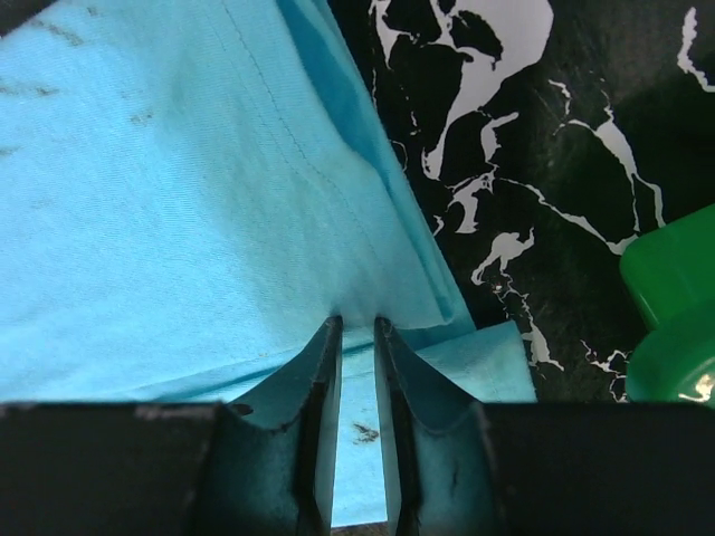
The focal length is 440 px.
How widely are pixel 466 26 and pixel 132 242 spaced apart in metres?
0.12

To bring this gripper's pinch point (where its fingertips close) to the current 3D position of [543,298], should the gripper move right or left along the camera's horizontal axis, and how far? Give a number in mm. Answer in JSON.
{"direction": "right", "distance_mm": 59}

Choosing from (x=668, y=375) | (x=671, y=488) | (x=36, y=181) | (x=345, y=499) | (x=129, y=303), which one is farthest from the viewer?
(x=345, y=499)

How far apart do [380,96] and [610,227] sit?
74mm

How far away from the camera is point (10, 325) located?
0.556ft

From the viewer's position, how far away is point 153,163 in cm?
13.1

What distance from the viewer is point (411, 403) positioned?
79 mm

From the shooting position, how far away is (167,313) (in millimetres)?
159

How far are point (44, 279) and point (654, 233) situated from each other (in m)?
0.20

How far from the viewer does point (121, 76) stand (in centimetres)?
11.8

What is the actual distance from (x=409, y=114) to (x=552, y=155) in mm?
40

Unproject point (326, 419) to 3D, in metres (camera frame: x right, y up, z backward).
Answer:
(-0.007, -0.029, -0.086)

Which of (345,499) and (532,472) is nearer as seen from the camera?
(532,472)

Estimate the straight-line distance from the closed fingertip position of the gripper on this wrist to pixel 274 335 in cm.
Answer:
3.2

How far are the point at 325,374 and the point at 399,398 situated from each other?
0.02m

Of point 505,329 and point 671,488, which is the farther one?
point 505,329

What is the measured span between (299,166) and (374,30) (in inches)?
1.61

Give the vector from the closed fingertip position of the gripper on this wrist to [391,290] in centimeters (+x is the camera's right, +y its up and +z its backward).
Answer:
(1.1, 1.3, 0.5)

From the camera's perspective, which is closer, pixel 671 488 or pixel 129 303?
pixel 671 488

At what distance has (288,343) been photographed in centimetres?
16.0

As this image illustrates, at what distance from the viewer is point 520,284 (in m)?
0.14

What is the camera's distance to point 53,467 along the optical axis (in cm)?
3.1

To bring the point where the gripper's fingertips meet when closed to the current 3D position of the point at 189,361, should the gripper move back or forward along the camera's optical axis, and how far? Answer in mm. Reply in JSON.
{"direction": "forward", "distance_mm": 20}

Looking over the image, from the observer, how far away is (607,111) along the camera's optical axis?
10.9cm

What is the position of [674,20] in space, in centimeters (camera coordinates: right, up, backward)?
(7.1, 5.7, -9.8)

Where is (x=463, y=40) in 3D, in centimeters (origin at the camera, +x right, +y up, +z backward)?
(2.5, 5.7, -10.6)

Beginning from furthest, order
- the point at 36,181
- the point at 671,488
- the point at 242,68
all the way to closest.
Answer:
the point at 36,181 → the point at 242,68 → the point at 671,488
